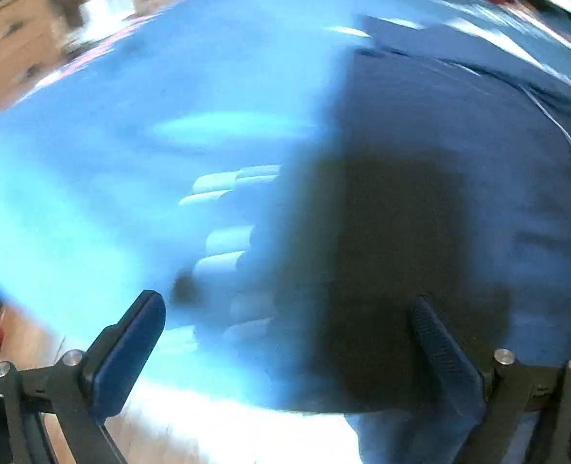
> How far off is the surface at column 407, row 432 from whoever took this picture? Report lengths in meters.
0.090 m
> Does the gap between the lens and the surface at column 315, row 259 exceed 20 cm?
No
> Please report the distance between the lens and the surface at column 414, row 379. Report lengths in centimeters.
10.3 cm
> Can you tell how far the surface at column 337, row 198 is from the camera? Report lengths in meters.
0.161 m
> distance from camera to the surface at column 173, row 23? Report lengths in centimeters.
38.9 cm
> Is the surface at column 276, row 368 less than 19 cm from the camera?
Yes
